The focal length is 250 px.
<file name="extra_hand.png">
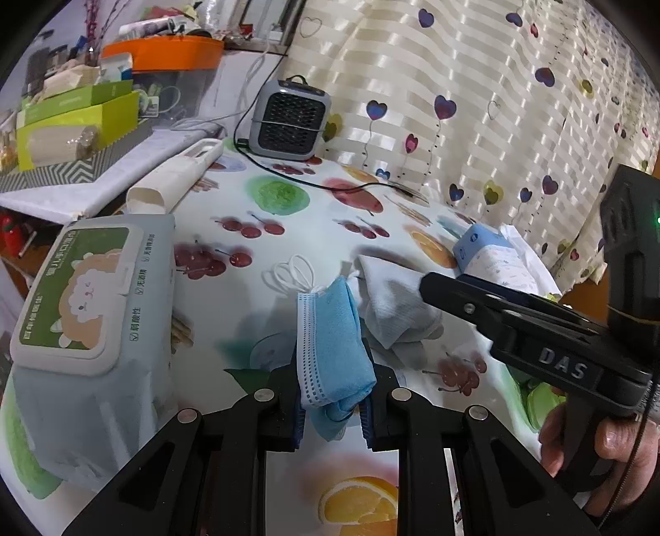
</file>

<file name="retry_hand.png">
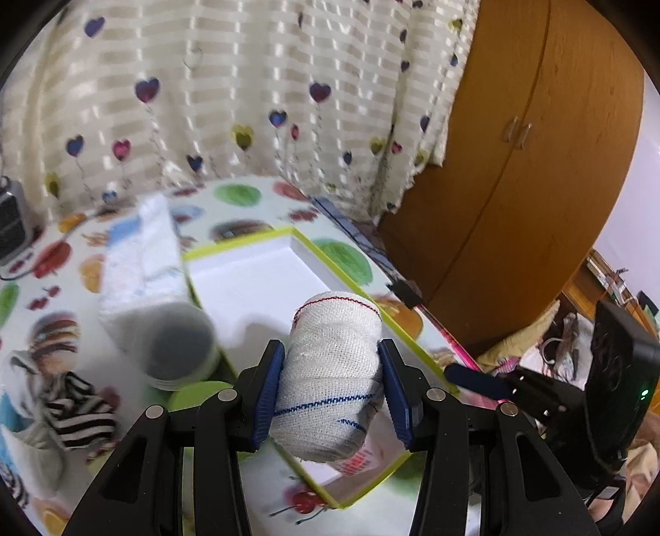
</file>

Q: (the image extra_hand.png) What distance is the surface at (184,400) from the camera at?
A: 11.7 centimeters
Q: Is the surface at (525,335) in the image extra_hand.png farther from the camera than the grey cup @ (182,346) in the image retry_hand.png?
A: no
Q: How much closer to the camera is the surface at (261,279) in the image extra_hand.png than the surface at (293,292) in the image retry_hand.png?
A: 9.4 centimeters
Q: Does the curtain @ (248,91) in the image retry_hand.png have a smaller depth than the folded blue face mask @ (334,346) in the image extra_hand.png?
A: no
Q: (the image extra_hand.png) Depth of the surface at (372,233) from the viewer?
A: 30.4 centimeters
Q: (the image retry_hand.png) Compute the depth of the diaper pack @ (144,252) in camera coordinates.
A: 17.4 centimeters
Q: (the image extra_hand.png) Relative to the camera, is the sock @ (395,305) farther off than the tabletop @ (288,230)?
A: no
